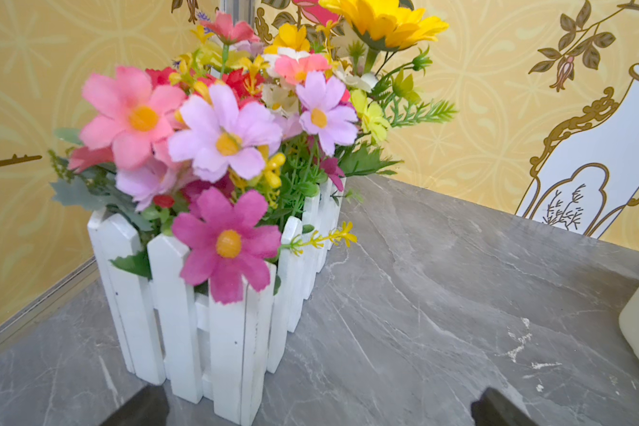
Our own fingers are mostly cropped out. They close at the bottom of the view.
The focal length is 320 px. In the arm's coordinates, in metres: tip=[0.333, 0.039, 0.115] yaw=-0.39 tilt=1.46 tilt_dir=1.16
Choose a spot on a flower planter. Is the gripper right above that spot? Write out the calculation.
Flower planter: pixel (209, 343)
Spot straight below the gripper: below the picture
Gap right in the picture ≈ -0.048 m
Gap up in the picture ≈ 0.060 m
Picture right, in the arm's axes = (cos(yaw), sin(yaw)) = (cos(-0.39), sin(-0.39)) = (0.925, -0.380)
Picture up, in the arm's axes = (-sin(yaw), cos(yaw)) = (0.380, 0.925)
Move = gap right · picture right + gap up · picture up = -0.048 · (0.925, -0.380) + 0.060 · (0.380, 0.925) = (-0.022, 0.074) m
Goal = tip + move = (0.333, 0.039) + (-0.022, 0.074) = (0.311, 0.113) m
Length of the move = √((-0.022)² + 0.074²) = 0.077 m
Lined up (within 0.02 m)? 0.077 ≥ 0.02, so no
